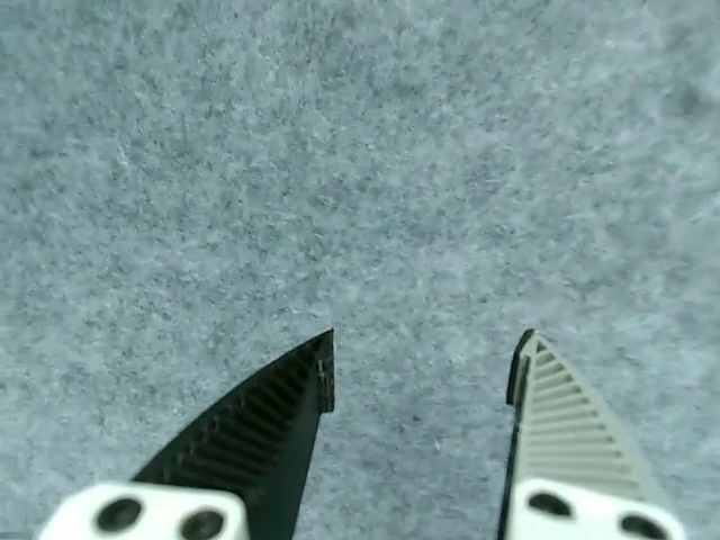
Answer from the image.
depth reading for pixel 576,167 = 135 mm.
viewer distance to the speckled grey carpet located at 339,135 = 141 mm.
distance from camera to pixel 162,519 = 71 mm.
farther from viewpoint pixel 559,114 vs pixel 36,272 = Pixel 36,272.
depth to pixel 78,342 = 173 mm.
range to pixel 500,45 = 130 mm.
